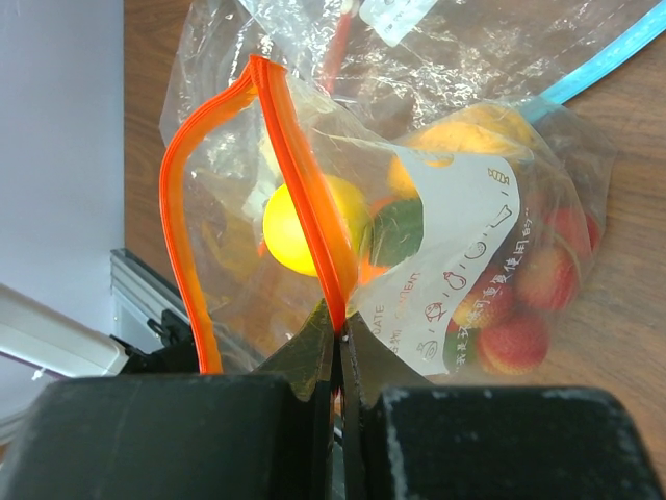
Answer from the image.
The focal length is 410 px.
Query: Judge whether pixel 150,283 lies more than 2 metres away from the camera.
a. Yes b. No
Result: b
Query: Which is further off, pixel 307,180 or pixel 573,179?
a. pixel 573,179 b. pixel 307,180
Result: a
Query: How far away from the viewer does pixel 583,121 sit?
a. 0.413 metres b. 0.168 metres c. 0.263 metres
Result: c
Query: Is pixel 152,317 more distant from the camera than 0.3 metres?
a. No b. Yes
Result: b
Query: Distance from pixel 152,317 to pixel 583,121?
a. 0.693 metres b. 0.339 metres c. 1.414 metres
Result: a
Query: If you stretched a string from pixel 573,179 straight to pixel 356,354, how long would it be?
a. 0.083 metres b. 0.233 metres c. 0.139 metres d. 0.049 metres
Result: b
